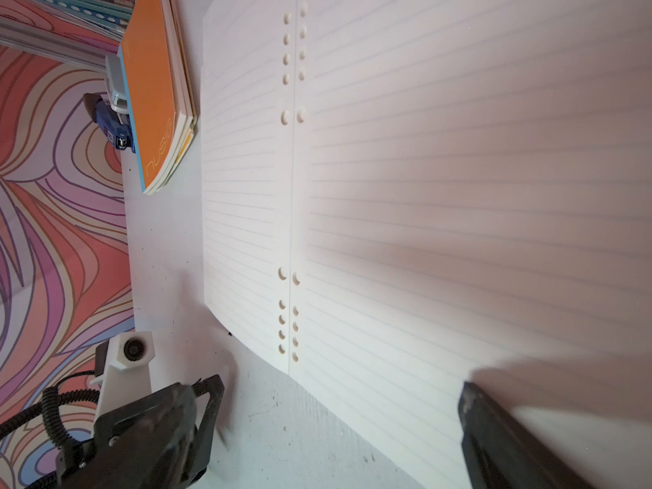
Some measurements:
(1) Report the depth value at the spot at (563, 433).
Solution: Roughly 81 millimeters.
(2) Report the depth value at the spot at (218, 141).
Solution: Roughly 238 millimeters.
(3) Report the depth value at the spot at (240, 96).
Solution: Roughly 203 millimeters.
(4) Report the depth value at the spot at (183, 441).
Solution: Roughly 89 millimeters.
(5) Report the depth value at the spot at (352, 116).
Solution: Roughly 128 millimeters.
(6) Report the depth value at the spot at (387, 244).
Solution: Roughly 120 millimeters.
